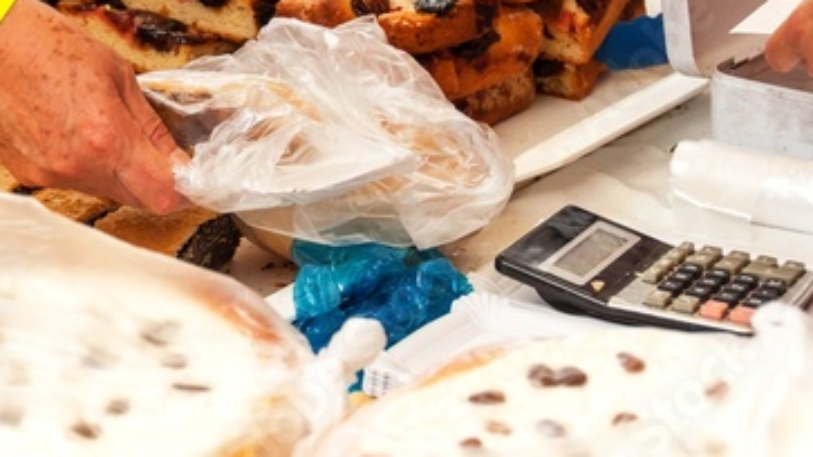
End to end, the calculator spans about 0.16 meters.
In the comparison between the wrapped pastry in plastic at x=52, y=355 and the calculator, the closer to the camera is the wrapped pastry in plastic.
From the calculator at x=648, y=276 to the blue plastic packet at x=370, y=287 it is 0.14 meters.
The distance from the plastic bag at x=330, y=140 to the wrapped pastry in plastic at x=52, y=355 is 0.34 meters.
